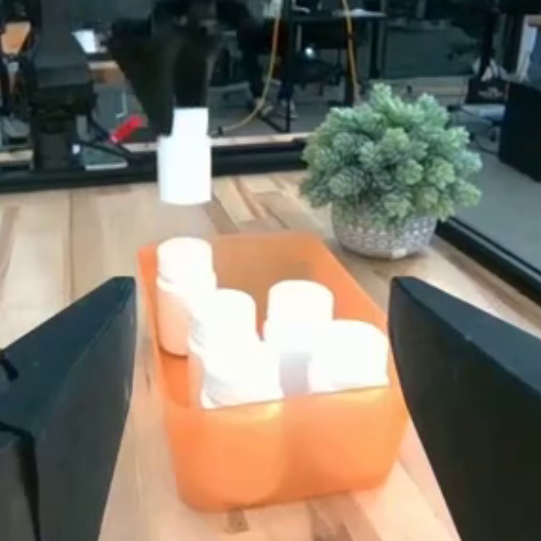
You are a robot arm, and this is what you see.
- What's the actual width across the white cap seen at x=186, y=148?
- 4.1 centimetres
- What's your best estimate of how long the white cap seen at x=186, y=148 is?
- 7.5 centimetres
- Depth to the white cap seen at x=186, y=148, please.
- 46.7 centimetres
